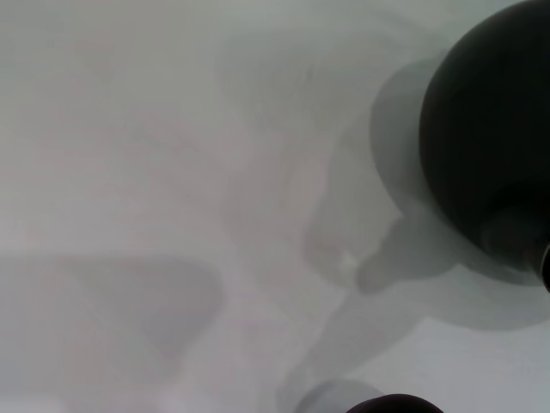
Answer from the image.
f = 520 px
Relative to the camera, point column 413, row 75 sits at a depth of 287 mm.
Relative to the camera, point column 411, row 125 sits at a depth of 271 mm.
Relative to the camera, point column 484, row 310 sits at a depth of 234 mm.
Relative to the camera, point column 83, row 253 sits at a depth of 207 mm.
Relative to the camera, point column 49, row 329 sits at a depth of 192 mm.
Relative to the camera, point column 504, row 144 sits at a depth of 192 mm.
